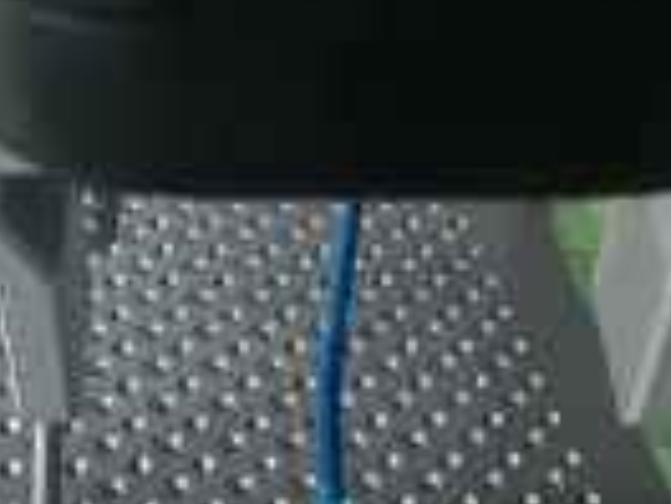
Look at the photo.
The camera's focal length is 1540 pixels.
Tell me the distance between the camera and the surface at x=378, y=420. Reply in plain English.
It's about 50.9 cm away.
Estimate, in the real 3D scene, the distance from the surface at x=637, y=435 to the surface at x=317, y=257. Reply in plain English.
13.8 cm or so.
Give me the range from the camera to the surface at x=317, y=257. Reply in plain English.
Estimated at 58.4 cm.
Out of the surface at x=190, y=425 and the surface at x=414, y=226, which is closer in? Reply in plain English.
Pretty sure it's the surface at x=190, y=425.
